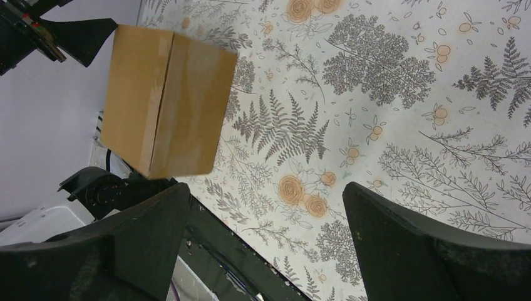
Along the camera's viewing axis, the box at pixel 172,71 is 13 inches out.
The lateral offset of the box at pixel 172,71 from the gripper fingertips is 5 inches left.
